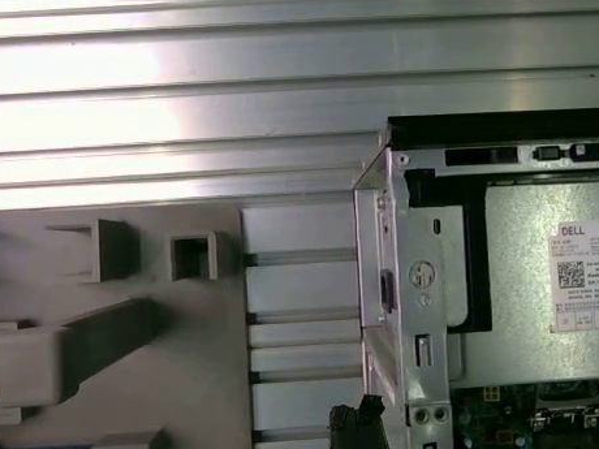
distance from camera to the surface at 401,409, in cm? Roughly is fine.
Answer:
Somewhere near 18cm.
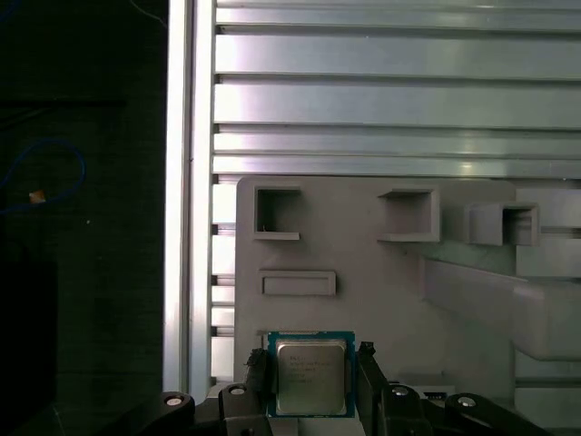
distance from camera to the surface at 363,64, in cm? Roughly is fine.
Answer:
Somewhere near 29cm.
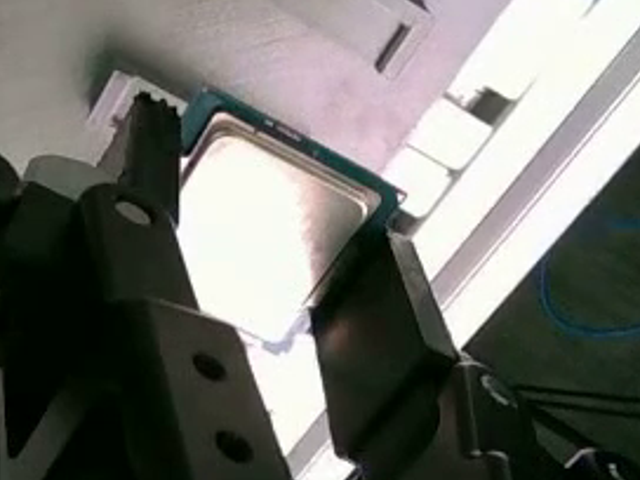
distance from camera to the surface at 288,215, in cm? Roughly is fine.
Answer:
Somewhere near 16cm.
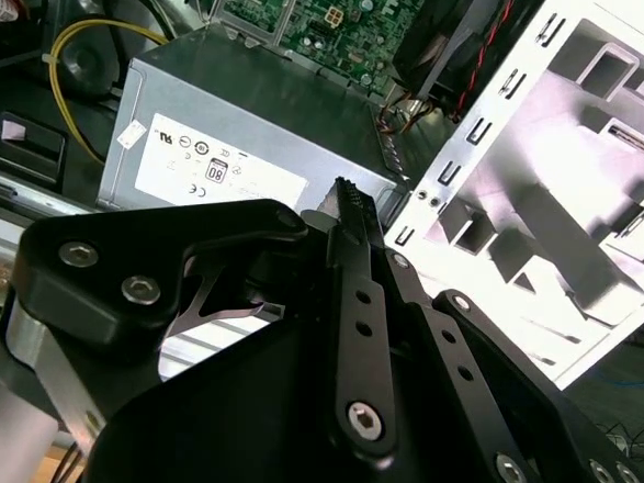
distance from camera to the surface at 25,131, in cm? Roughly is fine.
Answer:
Somewhere near 21cm.
